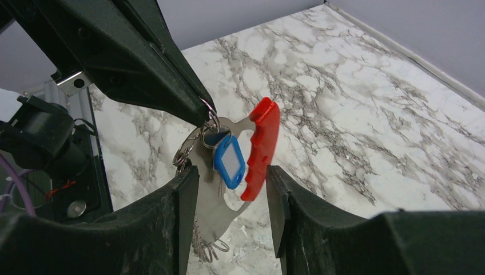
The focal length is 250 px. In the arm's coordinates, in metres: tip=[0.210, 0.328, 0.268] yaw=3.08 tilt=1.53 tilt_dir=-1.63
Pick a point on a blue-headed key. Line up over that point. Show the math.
Blue-headed key: at (229, 161)
Going straight down, the gripper lands at: (233, 176)
Gap right in the image ≈ -0.002 m
Gap up in the image ≈ 0.005 m
Image right, in the arm's axes = (cos(yaw), sin(yaw)) = (cos(3.08), sin(3.08)) = (-0.998, 0.062)
Image up, in the arm's axes = (-sin(yaw), cos(yaw)) = (-0.062, -0.998)
Move = gap right * image right + gap up * image up = -0.002 * (-0.998, 0.062) + 0.005 * (-0.062, -0.998) = (0.002, -0.005) m
New position = tip + move = (0.210, 0.328) + (0.002, -0.005) = (0.212, 0.323) m
Length of the move = sqrt(0.002^2 + (-0.005)^2) = 0.005 m
Already lined up (within 0.02 m)? 0.005 < 0.02, so yes
